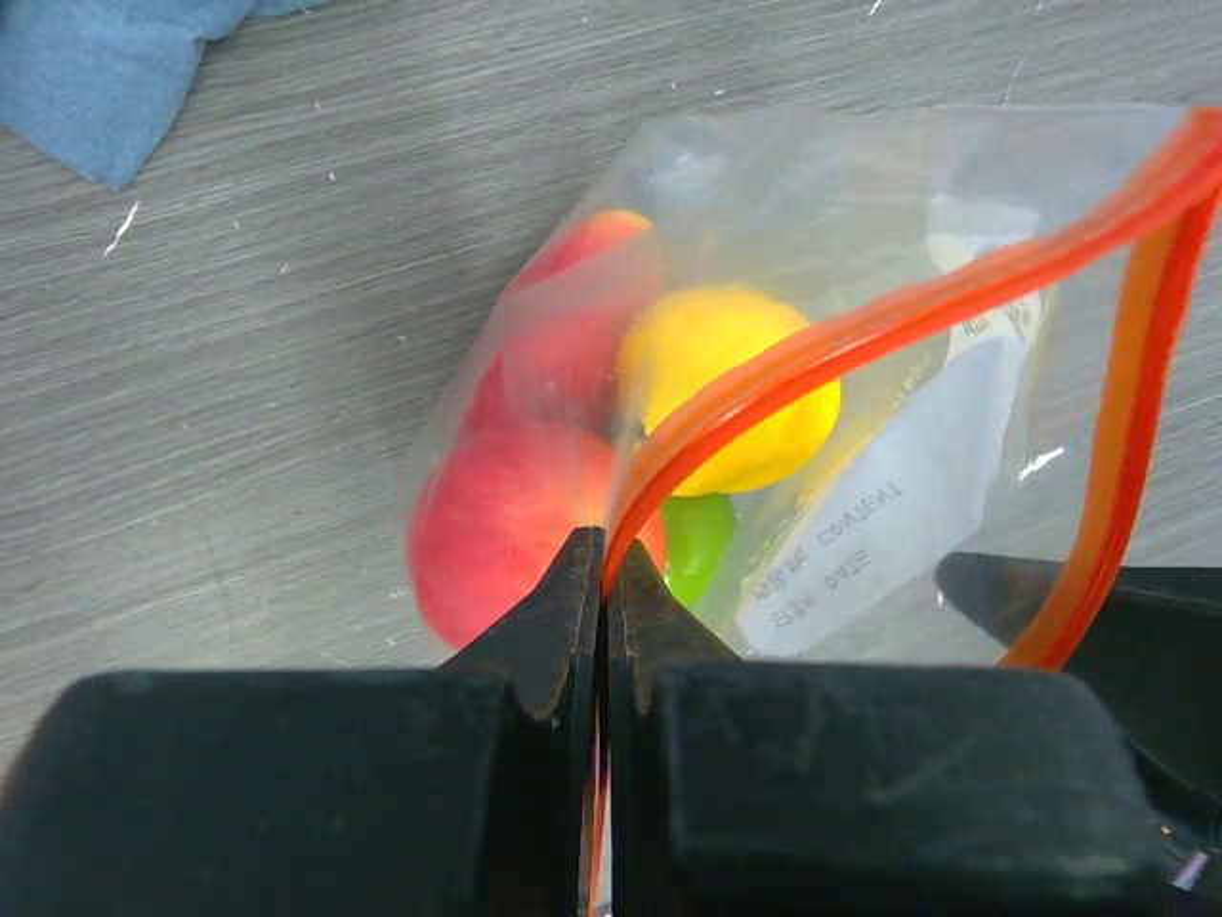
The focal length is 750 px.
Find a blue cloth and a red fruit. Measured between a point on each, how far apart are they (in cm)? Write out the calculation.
Blue cloth: at (96, 71), depth: about 25.9 cm
Red fruit: at (503, 505), depth: about 20.6 cm
Gap in the image plane: about 21.2 cm
Depth gap = 25.9 - 20.6 = 5.3 cm
Straight-line distance = sqrt(gap in the image plane^2 + depth gap^2) = sqrt(21.2^2 + 5.3^2) = 21.9 cm
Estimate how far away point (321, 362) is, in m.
0.316
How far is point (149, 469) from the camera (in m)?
0.308
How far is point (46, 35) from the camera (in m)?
0.254
